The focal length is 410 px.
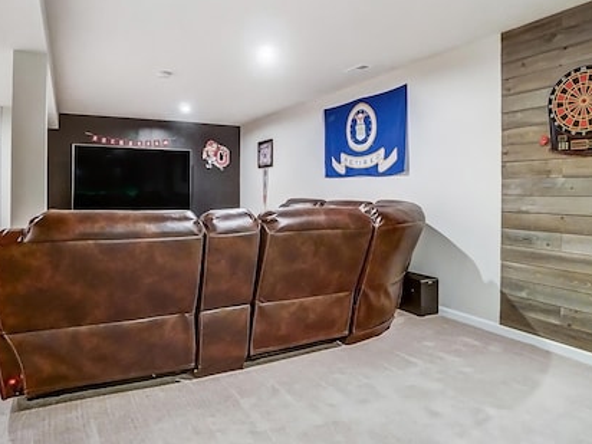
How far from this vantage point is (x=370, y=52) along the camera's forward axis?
3.65m

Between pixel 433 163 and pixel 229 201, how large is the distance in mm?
4479

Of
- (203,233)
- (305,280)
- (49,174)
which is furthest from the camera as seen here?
(49,174)

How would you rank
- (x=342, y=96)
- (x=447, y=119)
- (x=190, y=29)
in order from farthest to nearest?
(x=342, y=96)
(x=447, y=119)
(x=190, y=29)

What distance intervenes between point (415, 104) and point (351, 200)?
127cm

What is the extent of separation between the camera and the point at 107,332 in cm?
206

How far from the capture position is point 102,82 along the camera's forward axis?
14.7ft

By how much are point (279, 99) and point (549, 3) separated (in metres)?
3.37

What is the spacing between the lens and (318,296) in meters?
2.70

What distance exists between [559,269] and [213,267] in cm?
237

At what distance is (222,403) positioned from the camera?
6.92ft

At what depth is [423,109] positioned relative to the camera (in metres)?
3.95

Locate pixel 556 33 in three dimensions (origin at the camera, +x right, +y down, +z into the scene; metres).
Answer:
(1.78, -1.30, 2.91)

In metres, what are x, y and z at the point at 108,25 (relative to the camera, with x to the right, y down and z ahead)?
(-1.39, -1.46, 2.89)

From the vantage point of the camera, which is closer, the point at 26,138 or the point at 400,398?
the point at 400,398

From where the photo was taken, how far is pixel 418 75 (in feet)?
13.0

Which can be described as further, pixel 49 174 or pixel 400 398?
pixel 49 174

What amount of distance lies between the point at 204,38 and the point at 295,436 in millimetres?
2852

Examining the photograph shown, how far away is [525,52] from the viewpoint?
3.11 meters

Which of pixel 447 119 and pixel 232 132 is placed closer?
pixel 447 119

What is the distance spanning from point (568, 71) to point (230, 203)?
5682mm

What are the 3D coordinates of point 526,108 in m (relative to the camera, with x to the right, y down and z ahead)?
(1.67, -0.84, 3.12)

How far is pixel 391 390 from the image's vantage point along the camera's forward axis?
2.32 meters
